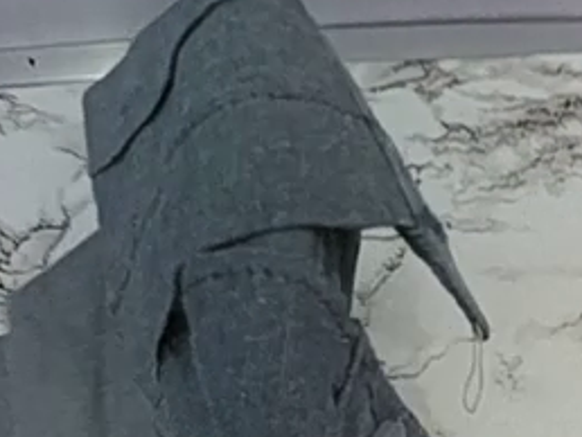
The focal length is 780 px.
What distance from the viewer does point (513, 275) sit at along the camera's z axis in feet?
1.04

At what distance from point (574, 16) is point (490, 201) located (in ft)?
0.40

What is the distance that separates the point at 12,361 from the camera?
0.927ft

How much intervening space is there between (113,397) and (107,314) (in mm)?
32

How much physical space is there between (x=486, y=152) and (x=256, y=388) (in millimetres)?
269

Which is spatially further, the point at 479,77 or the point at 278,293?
the point at 479,77

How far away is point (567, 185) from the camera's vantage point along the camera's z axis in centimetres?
33.5

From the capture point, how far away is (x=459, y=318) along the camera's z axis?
0.31 m

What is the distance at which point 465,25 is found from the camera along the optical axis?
365mm

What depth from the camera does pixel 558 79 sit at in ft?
1.17

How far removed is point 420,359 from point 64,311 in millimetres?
138

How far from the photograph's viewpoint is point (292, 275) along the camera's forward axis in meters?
0.10

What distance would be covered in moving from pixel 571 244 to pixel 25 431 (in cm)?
23.5

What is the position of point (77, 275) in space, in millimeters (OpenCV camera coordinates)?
(-82, 23, 293)

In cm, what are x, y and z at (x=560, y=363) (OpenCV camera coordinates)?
(11.0, 6.1, 30.2)

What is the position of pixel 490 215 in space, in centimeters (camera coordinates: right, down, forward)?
(8.5, -0.1, 32.6)

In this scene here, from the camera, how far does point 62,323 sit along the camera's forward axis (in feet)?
0.93

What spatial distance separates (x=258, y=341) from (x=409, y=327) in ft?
0.71

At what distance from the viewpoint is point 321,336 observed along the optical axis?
0.308 feet
